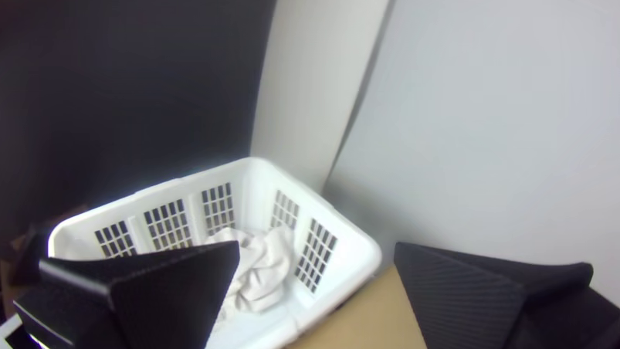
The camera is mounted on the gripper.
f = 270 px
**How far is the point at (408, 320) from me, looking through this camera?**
Depth: 15.3 in.

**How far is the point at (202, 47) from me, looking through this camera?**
Depth: 35.5 in.

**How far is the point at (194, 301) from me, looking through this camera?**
Depth: 2.7 in.

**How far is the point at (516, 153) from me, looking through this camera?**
Depth: 18.6 in.

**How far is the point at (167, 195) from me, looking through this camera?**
Depth: 20.9 in.

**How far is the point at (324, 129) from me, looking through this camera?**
Depth: 37.9 in.

